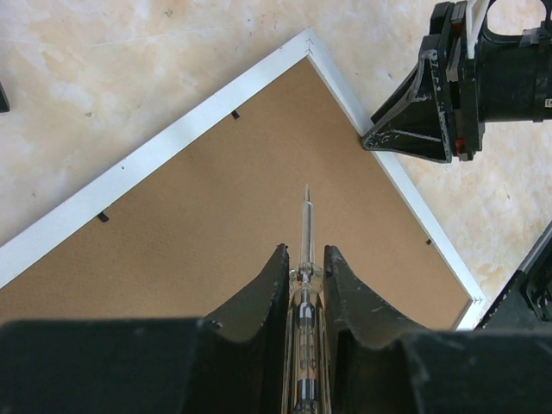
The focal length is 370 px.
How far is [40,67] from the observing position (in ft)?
0.844

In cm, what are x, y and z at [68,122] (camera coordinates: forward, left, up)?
(26.2, 13.9, 5.7)

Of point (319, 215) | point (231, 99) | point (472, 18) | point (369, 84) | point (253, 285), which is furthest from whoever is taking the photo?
point (369, 84)

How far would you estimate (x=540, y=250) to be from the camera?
1.580ft

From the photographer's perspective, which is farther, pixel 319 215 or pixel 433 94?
pixel 319 215

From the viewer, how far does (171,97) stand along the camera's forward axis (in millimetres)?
290

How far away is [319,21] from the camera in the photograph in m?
0.351

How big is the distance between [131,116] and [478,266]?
404 mm

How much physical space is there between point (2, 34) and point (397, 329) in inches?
11.67

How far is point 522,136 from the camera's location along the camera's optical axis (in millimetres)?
483

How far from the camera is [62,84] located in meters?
0.262

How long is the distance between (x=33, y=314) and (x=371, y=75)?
0.344 metres

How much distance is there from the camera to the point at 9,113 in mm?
249

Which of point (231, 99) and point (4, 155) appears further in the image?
point (231, 99)

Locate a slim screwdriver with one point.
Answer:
(306, 220)

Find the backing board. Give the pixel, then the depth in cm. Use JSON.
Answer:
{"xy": [222, 216], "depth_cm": 28.7}

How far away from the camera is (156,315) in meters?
0.260

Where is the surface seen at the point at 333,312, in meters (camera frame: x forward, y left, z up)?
(0.089, -0.014, -0.025)

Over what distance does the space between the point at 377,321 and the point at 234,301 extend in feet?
0.116
